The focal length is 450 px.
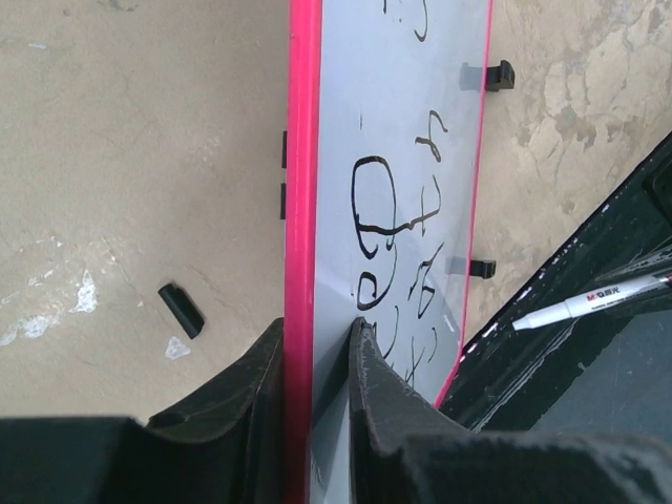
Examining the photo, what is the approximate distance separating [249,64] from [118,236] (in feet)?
0.486

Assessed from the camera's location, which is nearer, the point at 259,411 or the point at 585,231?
the point at 259,411

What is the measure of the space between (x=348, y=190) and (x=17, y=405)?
0.306 metres

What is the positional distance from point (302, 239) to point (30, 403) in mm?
299

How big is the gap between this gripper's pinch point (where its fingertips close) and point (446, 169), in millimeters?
133

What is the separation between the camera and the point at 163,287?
0.317 meters

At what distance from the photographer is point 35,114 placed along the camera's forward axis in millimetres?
283

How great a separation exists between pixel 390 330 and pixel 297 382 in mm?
71

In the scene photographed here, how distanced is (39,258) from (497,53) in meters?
0.372

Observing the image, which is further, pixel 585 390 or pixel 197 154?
pixel 585 390

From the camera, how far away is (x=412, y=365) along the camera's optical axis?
21.5 cm

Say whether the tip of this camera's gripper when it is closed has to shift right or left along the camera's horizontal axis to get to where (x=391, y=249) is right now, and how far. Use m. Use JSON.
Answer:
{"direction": "right", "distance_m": 0.026}

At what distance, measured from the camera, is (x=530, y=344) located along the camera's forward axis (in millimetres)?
415

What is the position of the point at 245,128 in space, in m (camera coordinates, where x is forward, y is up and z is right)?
(0.318, 0.087, -0.064)

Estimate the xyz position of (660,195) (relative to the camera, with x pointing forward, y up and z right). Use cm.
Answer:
(42.5, 5.4, 31.3)

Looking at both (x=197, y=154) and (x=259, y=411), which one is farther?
(x=197, y=154)

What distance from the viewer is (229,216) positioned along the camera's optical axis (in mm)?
325

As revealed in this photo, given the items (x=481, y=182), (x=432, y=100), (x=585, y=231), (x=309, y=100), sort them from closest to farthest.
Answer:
(x=309, y=100) < (x=432, y=100) < (x=481, y=182) < (x=585, y=231)

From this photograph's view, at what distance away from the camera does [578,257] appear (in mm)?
417

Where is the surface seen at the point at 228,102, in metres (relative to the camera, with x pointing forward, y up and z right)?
(0.312, 0.103, -0.074)

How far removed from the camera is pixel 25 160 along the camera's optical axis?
0.286 meters

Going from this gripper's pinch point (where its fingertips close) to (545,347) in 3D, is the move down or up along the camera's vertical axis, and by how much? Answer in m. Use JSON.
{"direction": "down", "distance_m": 0.064}

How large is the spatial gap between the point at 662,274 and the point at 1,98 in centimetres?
38.0

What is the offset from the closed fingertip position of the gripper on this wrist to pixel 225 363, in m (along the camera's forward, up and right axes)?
(0.193, -0.059, -0.078)

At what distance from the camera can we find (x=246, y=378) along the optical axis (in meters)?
0.094

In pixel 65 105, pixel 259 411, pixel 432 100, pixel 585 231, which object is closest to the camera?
pixel 259 411

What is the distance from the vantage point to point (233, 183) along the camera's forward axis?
32.2cm
